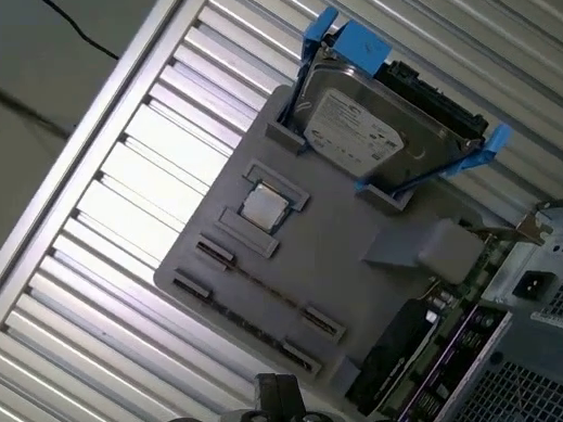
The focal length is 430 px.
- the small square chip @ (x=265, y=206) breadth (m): 0.034
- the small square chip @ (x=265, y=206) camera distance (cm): 36.1
